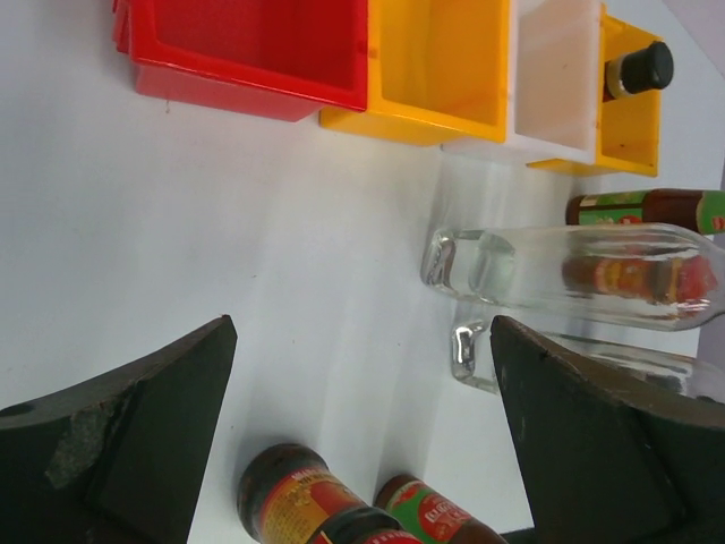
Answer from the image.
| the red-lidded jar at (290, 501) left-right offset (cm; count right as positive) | -4.3 |
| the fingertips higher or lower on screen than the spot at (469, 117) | lower |
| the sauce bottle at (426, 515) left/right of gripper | right |
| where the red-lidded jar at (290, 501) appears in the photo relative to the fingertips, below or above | below |
